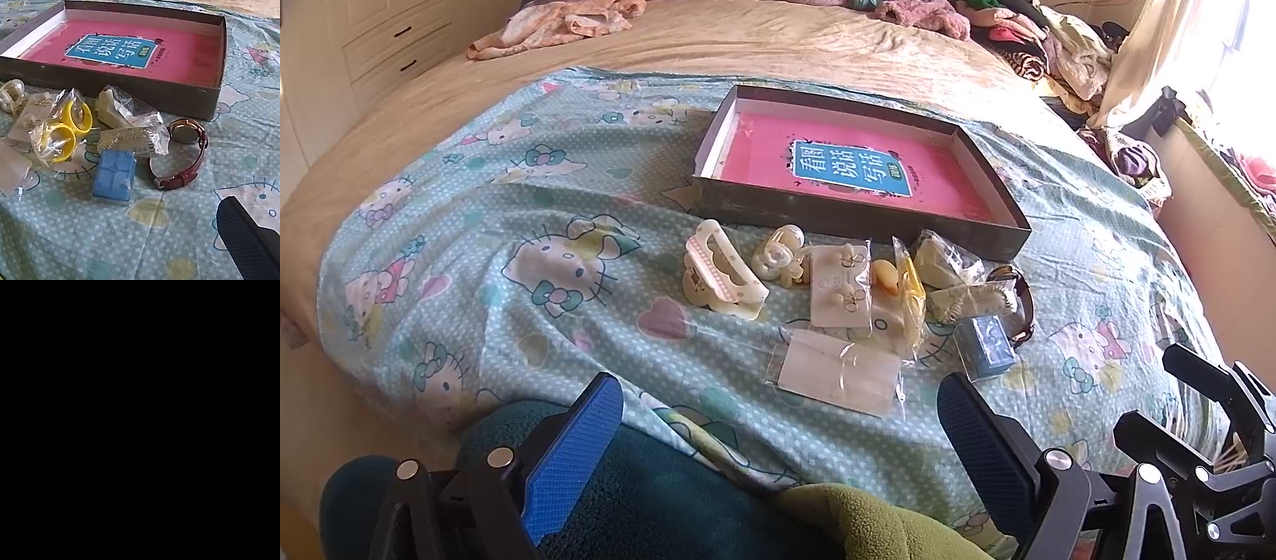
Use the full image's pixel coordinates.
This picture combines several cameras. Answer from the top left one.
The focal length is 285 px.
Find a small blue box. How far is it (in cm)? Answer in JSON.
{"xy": [113, 174], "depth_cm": 23.1}
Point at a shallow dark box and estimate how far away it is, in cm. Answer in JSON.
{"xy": [215, 94], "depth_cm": 26.8}
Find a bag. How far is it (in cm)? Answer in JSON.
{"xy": [66, 131], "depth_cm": 26.6}
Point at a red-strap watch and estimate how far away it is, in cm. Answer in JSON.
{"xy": [186, 151], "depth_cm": 27.3}
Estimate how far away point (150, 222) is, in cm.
22.2
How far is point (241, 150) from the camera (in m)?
0.263
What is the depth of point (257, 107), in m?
0.298
